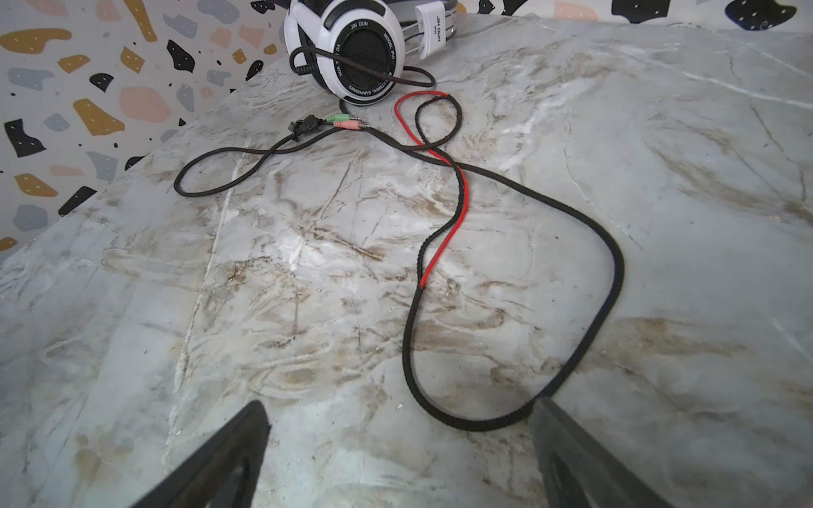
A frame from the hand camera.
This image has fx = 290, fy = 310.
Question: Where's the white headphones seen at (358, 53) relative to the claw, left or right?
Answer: left

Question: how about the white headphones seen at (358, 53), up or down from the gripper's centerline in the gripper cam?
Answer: up

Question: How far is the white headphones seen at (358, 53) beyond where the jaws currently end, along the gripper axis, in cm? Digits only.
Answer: 28.8

